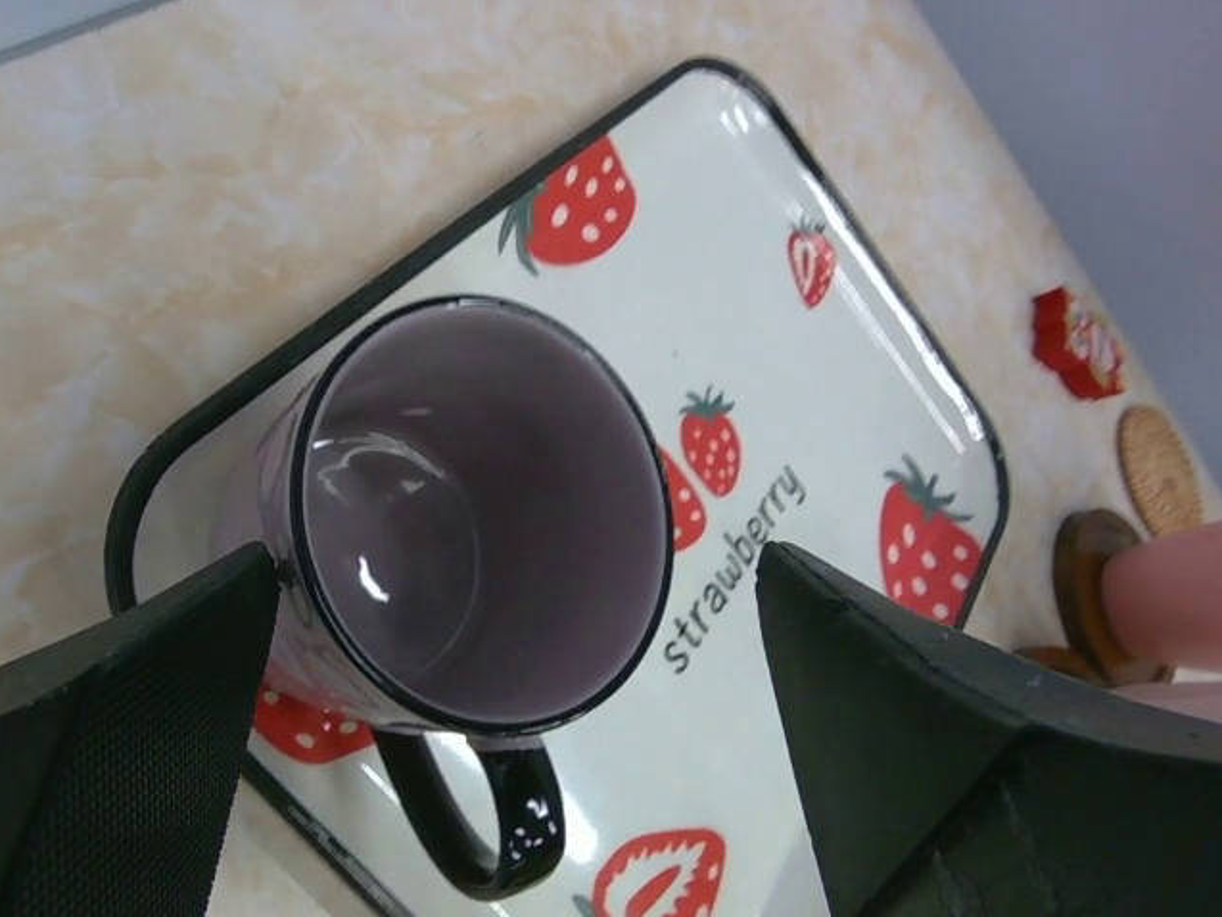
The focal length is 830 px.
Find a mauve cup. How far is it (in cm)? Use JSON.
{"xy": [459, 522], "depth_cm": 23.5}
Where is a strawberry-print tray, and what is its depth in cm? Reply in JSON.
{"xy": [674, 235], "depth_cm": 34.6}
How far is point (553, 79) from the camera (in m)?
0.334
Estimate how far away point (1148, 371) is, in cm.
62.3
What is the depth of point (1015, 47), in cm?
55.5
